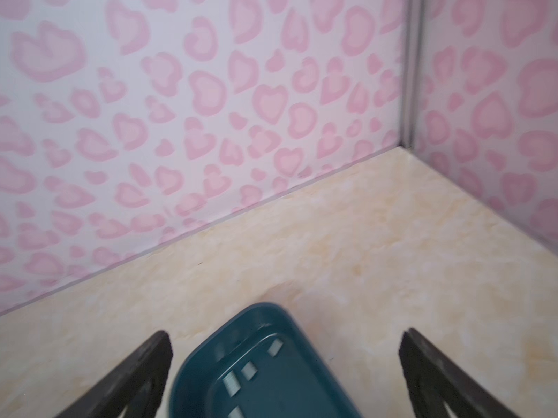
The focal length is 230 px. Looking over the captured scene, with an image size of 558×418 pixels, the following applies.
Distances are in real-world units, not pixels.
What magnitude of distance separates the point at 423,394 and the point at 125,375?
9.7 centimetres

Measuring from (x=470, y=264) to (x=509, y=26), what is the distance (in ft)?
1.03

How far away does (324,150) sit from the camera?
0.56 m

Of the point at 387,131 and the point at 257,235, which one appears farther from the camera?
the point at 387,131

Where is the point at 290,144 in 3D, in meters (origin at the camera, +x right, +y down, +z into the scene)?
(0.027, -0.138, 0.536)

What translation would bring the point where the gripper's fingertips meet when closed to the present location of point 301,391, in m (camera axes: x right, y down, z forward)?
(0.026, 0.155, 0.186)

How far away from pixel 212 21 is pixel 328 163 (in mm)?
355

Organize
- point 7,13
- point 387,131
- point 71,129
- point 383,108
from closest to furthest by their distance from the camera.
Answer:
point 7,13 → point 71,129 → point 383,108 → point 387,131

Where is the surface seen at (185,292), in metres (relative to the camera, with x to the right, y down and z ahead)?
(-0.178, 0.148, 0.450)

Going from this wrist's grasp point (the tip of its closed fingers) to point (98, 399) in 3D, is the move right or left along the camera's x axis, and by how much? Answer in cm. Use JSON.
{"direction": "left", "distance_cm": 4.9}

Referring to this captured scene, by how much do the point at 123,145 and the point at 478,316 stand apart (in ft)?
2.03

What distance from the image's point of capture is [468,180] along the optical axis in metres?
0.47

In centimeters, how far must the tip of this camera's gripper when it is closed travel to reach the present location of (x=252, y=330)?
26.4

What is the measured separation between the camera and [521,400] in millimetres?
228

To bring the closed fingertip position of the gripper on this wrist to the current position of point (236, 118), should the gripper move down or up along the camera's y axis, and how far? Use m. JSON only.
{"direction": "up", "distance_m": 0.222}

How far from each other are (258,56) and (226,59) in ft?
0.19

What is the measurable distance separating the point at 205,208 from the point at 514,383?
56.9cm

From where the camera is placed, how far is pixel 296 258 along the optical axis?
426mm

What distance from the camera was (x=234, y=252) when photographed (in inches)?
18.97

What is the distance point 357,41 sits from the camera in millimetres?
447

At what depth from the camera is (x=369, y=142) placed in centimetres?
57.8

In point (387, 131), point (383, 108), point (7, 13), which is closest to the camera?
point (7, 13)

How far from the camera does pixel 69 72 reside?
1.250ft

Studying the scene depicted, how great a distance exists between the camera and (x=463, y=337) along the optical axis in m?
0.28

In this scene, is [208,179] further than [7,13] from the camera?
Yes

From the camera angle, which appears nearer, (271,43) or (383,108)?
(271,43)

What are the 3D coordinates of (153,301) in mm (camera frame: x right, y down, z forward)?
(-241, 166, 457)
